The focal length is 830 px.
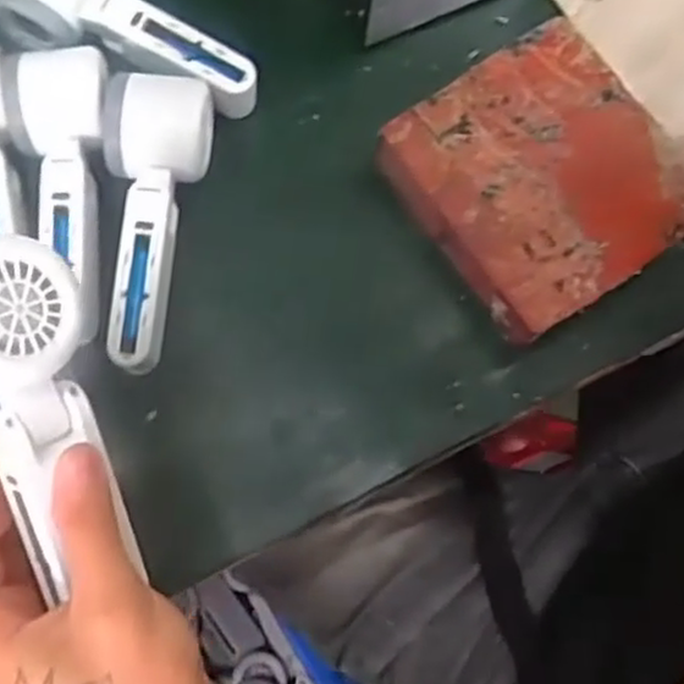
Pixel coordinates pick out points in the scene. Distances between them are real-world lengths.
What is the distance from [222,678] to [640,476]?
554mm

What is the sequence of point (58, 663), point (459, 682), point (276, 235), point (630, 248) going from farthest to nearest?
point (459, 682) > point (276, 235) > point (630, 248) > point (58, 663)

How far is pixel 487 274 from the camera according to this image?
45.0 centimetres

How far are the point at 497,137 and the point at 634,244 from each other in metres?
0.093

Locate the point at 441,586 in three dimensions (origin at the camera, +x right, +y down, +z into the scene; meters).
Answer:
(0.067, 0.166, 0.574)

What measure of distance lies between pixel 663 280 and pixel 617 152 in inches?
3.16

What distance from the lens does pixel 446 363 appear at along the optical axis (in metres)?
0.477

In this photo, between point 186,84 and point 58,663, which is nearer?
point 58,663

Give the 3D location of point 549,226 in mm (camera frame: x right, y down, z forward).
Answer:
(110, -62, 451)

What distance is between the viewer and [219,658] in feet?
3.049

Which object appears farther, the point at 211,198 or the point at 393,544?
the point at 393,544

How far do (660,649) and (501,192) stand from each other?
265 mm

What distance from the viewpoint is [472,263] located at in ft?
1.506

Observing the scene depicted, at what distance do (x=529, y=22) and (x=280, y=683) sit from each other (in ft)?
2.152

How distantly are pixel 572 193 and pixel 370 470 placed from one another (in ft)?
0.606

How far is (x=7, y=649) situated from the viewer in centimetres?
30.2

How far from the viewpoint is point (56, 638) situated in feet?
1.010

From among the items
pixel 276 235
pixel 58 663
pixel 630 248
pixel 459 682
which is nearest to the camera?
pixel 58 663

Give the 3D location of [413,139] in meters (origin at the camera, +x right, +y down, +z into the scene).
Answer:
(0.039, -0.111, 0.459)

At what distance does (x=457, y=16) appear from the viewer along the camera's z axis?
0.520 metres

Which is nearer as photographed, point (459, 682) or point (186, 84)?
point (186, 84)

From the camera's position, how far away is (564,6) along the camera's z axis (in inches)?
20.78

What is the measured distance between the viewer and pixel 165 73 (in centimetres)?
47.2
